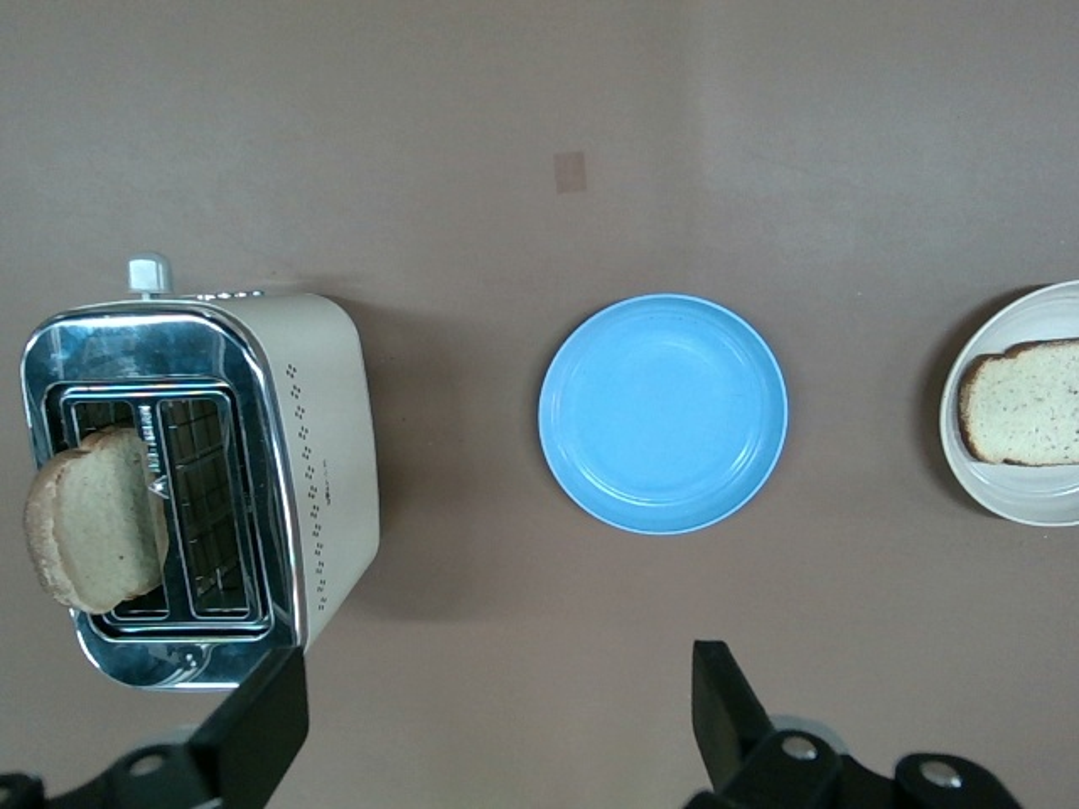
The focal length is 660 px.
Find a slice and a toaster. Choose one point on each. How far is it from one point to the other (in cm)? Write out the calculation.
Slice: pixel (98, 540), depth ≈ 37.4 cm
Toaster: pixel (321, 455), depth ≈ 43.2 cm
Difference across the image ≈ 11.9 cm
Depth difference = 43.2 − 37.4 = 5.8 cm
Straight-line distance = √(difference across the image² + depth difference²) = √(11.9² + 5.8²) = 13.2 cm
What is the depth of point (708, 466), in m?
0.547
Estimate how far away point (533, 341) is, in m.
0.539
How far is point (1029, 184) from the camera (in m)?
0.494
